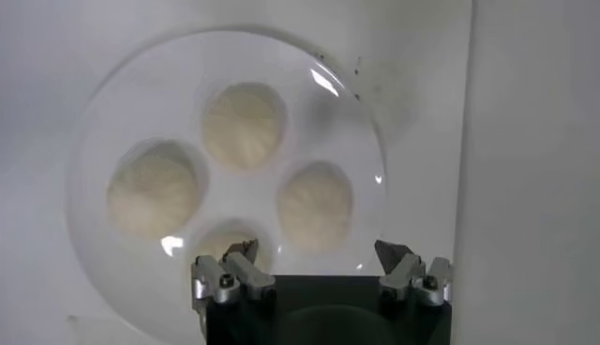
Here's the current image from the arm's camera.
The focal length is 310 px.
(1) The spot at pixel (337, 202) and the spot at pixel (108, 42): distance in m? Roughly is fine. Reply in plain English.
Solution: Taking depth into account, the spot at pixel (337, 202) and the spot at pixel (108, 42) are 0.28 metres apart.
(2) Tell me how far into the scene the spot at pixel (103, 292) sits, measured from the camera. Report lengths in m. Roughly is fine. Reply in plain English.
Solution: From where the picture was taken, the spot at pixel (103, 292) is about 0.30 metres away.
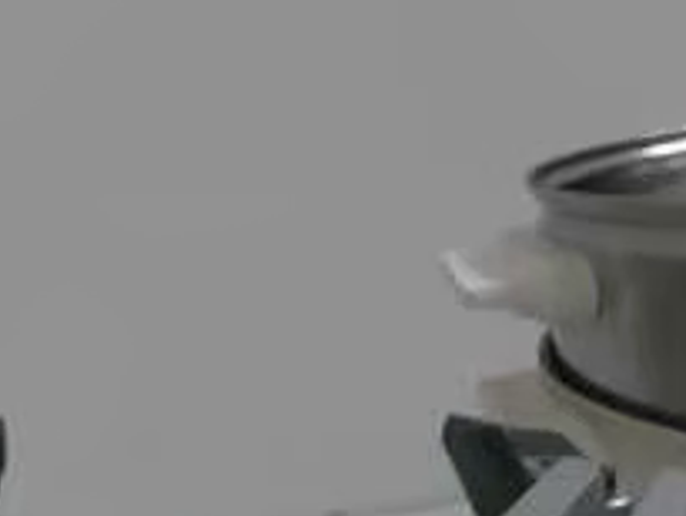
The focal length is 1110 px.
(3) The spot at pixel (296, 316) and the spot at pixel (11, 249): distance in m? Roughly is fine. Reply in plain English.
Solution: Taking depth into account, the spot at pixel (296, 316) and the spot at pixel (11, 249) are 0.18 metres apart.
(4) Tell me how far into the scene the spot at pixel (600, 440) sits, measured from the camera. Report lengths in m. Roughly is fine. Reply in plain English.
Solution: From where the picture was taken, the spot at pixel (600, 440) is about 0.40 metres away.
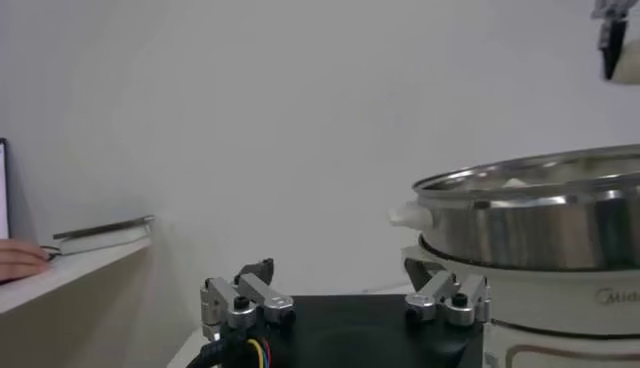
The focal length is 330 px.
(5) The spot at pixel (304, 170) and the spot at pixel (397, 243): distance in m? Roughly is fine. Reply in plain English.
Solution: Taking depth into account, the spot at pixel (304, 170) and the spot at pixel (397, 243) are 0.24 metres apart.
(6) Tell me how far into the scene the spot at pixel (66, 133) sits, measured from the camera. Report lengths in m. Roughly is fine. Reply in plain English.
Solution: From where the picture was taken, the spot at pixel (66, 133) is about 0.66 metres away.
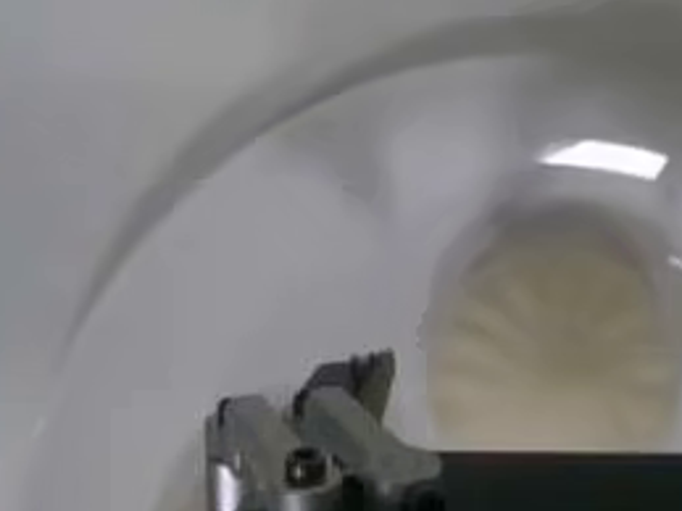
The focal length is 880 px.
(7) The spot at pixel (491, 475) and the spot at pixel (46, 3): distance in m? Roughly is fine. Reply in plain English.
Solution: Taking depth into account, the spot at pixel (491, 475) and the spot at pixel (46, 3) are 0.23 metres apart.
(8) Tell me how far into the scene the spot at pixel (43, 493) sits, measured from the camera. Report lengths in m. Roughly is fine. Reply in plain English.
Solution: From where the picture was taken, the spot at pixel (43, 493) is about 0.29 metres away.
